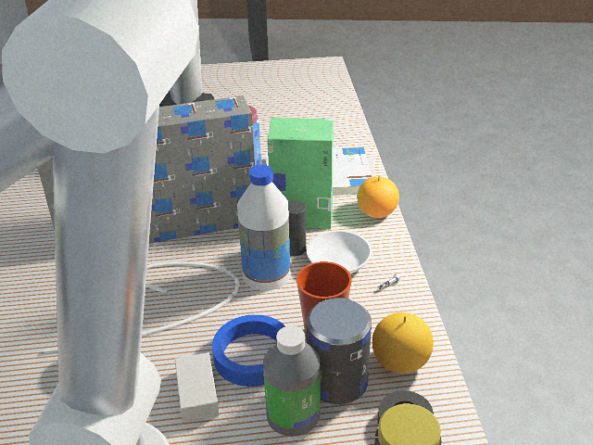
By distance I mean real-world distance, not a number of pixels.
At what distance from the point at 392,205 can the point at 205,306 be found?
32.7cm

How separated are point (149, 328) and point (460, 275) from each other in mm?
1661

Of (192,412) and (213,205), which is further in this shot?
(213,205)

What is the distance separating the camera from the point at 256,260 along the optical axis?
3.371 feet

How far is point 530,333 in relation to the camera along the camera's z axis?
2.28 meters

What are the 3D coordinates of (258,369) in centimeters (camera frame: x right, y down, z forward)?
(-4.5, 17.6, 91.4)

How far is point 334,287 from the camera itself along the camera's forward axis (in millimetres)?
968

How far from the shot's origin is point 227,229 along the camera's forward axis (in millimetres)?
1170

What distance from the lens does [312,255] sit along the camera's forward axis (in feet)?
3.60

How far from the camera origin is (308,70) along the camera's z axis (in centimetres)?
159.6

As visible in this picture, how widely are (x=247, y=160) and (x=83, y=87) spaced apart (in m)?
0.65

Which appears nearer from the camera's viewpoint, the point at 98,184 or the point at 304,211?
the point at 98,184

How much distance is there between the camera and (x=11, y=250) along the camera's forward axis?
44.90 inches

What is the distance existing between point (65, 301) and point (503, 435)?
1.64 metres

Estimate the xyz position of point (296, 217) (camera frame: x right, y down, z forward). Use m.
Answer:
(0.001, -0.007, 1.074)

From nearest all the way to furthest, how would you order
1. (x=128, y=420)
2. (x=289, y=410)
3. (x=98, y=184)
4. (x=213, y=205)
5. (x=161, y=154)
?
1. (x=98, y=184)
2. (x=128, y=420)
3. (x=289, y=410)
4. (x=161, y=154)
5. (x=213, y=205)

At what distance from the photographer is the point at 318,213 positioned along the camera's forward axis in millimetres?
1150
